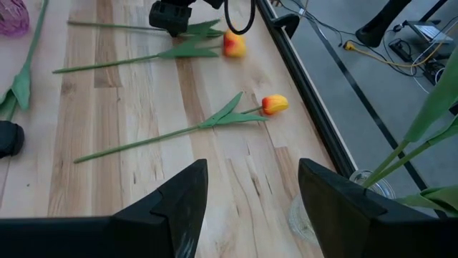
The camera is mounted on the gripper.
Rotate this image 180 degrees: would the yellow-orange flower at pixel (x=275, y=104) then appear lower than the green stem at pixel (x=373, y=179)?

yes

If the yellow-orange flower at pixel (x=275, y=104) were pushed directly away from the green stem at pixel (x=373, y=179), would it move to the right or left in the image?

left

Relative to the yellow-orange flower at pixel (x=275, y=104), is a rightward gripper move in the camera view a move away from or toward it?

toward

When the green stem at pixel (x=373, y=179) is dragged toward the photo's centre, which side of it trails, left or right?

right

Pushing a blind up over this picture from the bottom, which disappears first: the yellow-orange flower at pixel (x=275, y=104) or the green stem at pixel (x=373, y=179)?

the green stem

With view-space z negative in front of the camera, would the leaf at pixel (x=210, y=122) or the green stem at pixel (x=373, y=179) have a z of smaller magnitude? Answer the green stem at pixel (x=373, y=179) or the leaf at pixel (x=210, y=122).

the green stem

